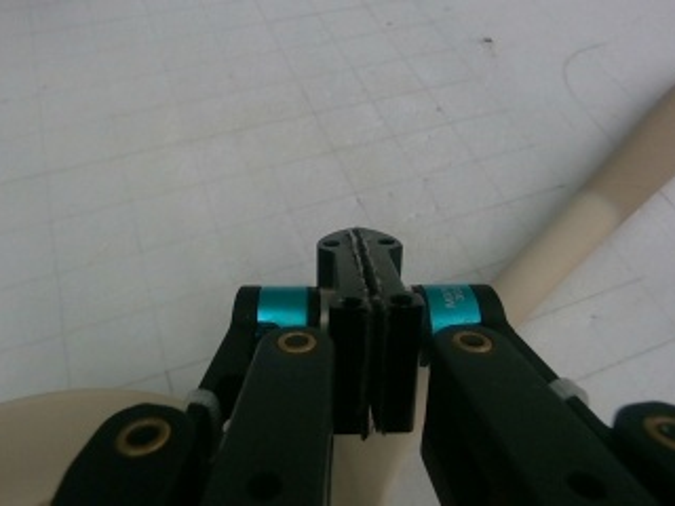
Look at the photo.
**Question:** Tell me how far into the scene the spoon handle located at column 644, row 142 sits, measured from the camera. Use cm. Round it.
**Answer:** The depth of the spoon handle located at column 644, row 142 is 17 cm.

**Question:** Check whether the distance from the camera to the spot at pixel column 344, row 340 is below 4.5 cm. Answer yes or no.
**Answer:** No.

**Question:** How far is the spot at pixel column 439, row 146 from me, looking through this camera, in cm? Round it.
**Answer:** From the lens, the spot at pixel column 439, row 146 is about 17 cm away.

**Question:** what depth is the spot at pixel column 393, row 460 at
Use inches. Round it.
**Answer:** The camera is separated from the spot at pixel column 393, row 460 by 4 in.

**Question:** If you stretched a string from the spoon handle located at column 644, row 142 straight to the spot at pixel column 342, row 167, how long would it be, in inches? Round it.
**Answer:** Between the spoon handle located at column 644, row 142 and the spot at pixel column 342, row 167, the distance is 4 in.

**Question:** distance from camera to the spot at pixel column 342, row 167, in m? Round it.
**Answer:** The estimated depth of the spot at pixel column 342, row 167 from the camera is 0.16 m.

